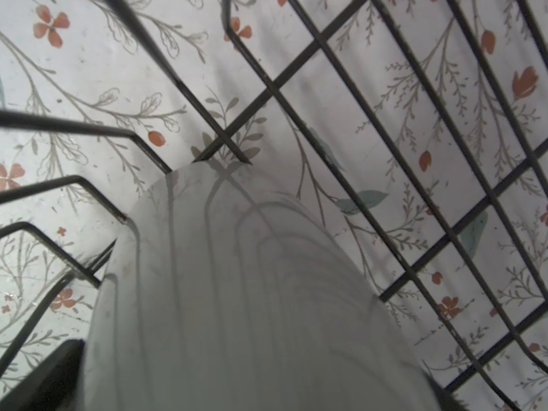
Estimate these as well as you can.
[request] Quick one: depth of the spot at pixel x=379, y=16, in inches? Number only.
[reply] 6.0
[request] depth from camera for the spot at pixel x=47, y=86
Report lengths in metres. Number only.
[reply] 0.118
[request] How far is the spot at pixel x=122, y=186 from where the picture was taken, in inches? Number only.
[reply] 5.5
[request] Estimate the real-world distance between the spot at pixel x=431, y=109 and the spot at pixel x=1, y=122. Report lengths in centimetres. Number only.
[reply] 20.0
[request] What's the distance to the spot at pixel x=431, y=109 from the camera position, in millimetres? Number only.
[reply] 175
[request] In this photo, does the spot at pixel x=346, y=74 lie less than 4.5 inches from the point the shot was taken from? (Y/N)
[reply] N
